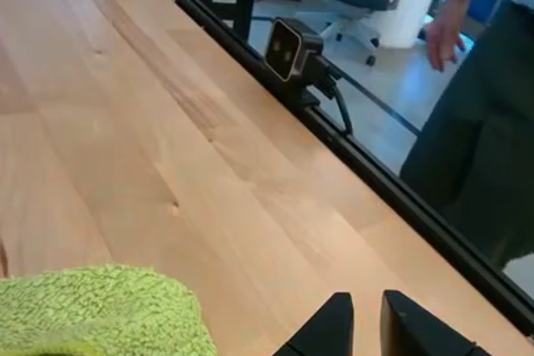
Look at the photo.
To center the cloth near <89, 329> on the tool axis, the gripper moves 9.2 cm to the left and 2.5 cm down.
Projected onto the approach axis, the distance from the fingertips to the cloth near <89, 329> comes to 2.9 cm.
